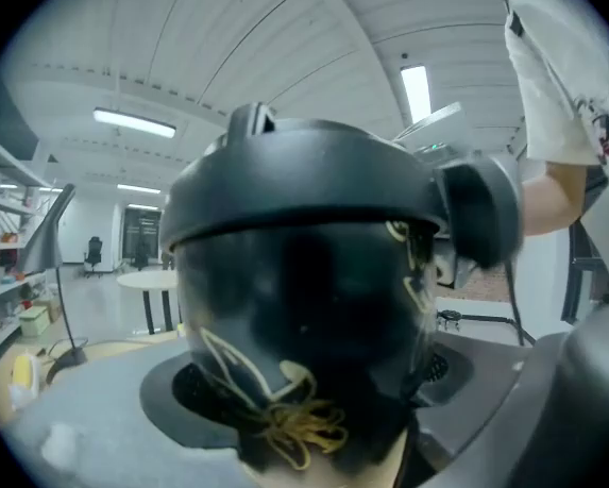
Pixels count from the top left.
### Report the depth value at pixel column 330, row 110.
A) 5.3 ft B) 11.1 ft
A

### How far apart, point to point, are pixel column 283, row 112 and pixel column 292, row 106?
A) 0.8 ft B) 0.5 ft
B

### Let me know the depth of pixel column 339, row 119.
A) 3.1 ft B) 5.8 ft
B

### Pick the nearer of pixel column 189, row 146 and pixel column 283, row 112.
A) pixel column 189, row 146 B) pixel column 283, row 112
B

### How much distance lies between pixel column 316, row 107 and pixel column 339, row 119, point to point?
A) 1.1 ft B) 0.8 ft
A

